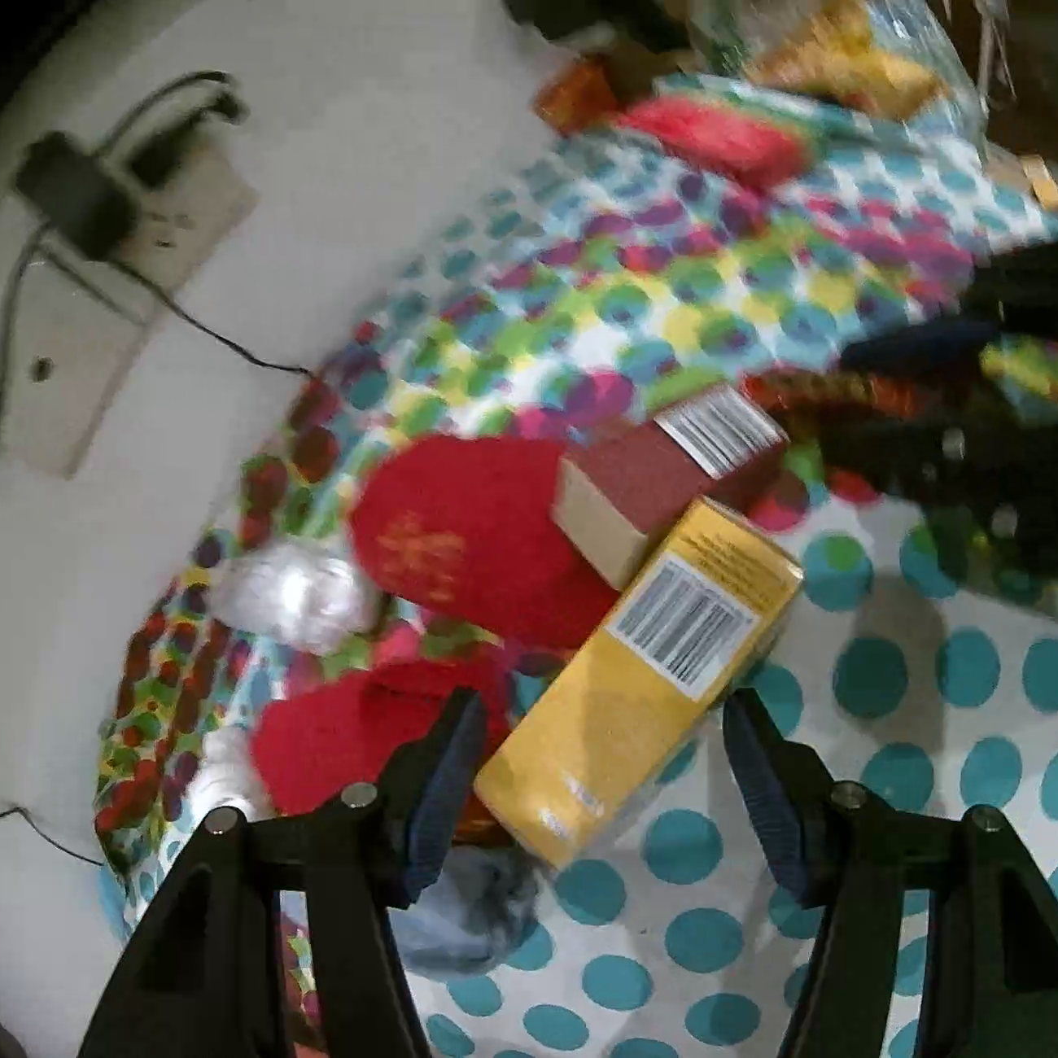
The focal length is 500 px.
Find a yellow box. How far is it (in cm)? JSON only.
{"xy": [704, 608], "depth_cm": 10.2}
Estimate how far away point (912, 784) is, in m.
0.116
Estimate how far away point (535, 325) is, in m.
0.209
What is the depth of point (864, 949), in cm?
4.1
